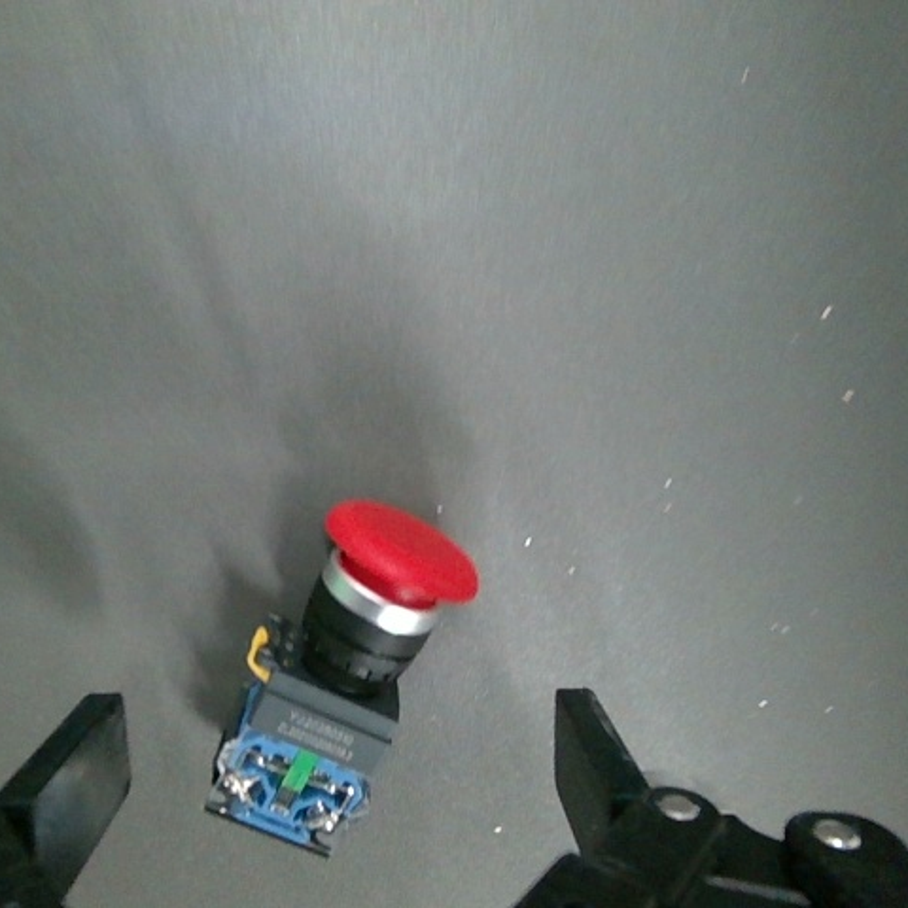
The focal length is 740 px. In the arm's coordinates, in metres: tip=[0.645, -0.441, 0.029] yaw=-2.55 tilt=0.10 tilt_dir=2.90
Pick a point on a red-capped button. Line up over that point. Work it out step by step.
Red-capped button: pixel (341, 689)
Going straight down, the gripper lands at: (343, 737)
Error right in the picture ≈ 0.000 m
Error up in the picture ≈ 0.011 m
Picture right, in the arm's axes = (cos(yaw), sin(yaw)) = (cos(-2.55), sin(-2.55)) = (-0.830, -0.558)
Picture up, in the arm's axes = (-sin(yaw), cos(yaw)) = (0.558, -0.830)
Move = error right × picture right + error up × picture up = 0.000 × (-0.830, -0.558) + 0.011 × (0.558, -0.830) = (0.006, -0.009) m
New position = tip + move = (0.645, -0.441) + (0.006, -0.009) = (0.651, -0.450) m
Distance to move = √(0.006² + (-0.009)²) = 0.011 m
Lined up already (within 0.02 m)? 0.011 < 0.02, so yes
